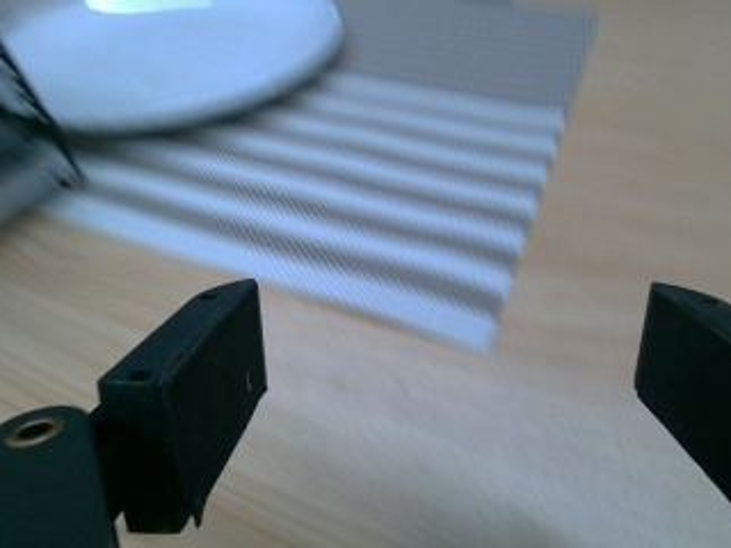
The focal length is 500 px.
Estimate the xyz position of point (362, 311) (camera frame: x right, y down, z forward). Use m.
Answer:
(-0.001, 0.013, 0.170)

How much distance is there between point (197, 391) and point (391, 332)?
9.9cm

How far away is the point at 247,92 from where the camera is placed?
0.816ft

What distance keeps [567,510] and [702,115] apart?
0.212 metres

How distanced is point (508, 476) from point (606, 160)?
0.152m

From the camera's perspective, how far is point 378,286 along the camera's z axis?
0.577ft

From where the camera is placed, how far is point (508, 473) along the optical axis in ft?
0.426

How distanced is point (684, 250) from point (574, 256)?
42mm

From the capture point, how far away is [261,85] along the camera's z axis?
25.1cm

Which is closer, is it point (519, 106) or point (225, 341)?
point (225, 341)

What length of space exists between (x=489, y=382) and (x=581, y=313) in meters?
0.042

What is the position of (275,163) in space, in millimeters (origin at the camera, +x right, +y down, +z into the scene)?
(-40, -50, 228)

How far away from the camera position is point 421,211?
200 millimetres

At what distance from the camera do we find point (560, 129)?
0.761ft

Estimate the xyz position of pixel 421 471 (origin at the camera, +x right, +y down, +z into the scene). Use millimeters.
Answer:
(15, 53, 133)

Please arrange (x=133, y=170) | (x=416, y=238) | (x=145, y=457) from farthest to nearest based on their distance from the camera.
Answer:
(x=133, y=170) → (x=416, y=238) → (x=145, y=457)

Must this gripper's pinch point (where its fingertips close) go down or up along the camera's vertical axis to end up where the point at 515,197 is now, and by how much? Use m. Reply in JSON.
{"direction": "up", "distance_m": 0.038}

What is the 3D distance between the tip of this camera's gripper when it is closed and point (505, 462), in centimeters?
5.3

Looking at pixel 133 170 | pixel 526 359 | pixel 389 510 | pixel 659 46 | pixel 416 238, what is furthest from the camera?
pixel 659 46

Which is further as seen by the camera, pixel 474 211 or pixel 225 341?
pixel 474 211

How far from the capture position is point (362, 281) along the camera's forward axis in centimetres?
17.8

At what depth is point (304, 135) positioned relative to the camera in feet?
0.793

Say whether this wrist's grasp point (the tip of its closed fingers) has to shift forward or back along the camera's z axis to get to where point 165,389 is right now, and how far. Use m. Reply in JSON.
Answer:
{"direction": "back", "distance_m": 0.050}

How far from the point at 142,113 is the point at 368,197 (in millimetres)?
120

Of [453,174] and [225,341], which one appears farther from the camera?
[453,174]

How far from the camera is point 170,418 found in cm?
6.3

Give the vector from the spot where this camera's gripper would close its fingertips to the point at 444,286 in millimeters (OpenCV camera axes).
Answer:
(9, -2, 62)
